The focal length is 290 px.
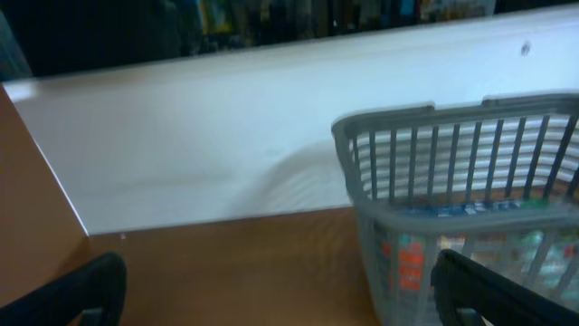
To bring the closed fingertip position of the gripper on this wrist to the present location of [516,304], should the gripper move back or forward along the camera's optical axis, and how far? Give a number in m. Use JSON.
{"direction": "back", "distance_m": 0.031}

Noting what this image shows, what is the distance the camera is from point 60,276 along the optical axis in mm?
638

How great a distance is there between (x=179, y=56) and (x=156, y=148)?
0.685 feet

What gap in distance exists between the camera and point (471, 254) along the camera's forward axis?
27.5cm

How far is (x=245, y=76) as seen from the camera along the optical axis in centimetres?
59.1

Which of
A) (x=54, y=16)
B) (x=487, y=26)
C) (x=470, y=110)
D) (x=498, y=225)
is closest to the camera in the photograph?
(x=498, y=225)

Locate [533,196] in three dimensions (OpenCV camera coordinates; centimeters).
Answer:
(45.1, 6.0, 54.0)

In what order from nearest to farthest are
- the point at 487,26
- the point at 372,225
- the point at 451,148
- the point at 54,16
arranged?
the point at 372,225 < the point at 451,148 < the point at 487,26 < the point at 54,16

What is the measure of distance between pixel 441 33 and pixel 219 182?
0.565 m

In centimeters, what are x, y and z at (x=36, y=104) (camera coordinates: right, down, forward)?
(-53.0, -12.3, 60.7)

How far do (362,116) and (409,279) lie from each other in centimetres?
28.0

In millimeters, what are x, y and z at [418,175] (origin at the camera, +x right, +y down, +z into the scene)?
(239, 22, 547)

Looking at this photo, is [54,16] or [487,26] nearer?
[487,26]

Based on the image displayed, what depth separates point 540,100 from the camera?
0.480m

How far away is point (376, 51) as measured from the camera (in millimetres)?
573

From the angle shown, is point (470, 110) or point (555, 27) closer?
point (470, 110)

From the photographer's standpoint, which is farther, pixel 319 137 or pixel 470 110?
pixel 319 137

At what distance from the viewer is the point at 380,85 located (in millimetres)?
603

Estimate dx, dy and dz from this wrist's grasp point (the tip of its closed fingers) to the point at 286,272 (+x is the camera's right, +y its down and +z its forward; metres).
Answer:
(-0.007, 0.179, 0.480)

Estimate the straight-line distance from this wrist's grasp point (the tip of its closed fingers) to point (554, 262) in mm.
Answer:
327

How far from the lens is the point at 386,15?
0.575 meters

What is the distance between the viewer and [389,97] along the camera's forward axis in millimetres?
615

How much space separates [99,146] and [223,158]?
27.9 cm

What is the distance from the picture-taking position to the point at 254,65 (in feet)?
1.913

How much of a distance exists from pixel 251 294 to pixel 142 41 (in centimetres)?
55.5

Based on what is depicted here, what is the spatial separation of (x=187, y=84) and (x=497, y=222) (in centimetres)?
56.0

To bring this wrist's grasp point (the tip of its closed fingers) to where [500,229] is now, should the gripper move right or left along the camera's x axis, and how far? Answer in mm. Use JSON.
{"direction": "right", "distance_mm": 180}
